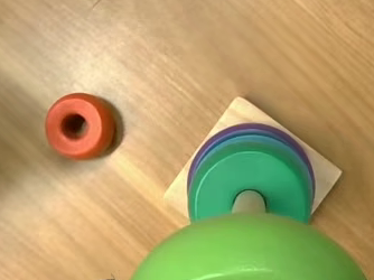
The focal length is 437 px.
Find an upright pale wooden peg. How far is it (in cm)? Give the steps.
Position in the image: (249, 203)
Edges: (234, 202), (264, 202)
Size in the image = 264 - 234 = 30 px
Actual size ~ 1.3 cm
Depth = focal length * actual size / size in the image = 437 * 1.3 / 30 = 18.9 cm
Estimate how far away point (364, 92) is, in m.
0.294
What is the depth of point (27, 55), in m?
0.295
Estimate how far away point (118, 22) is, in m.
0.294
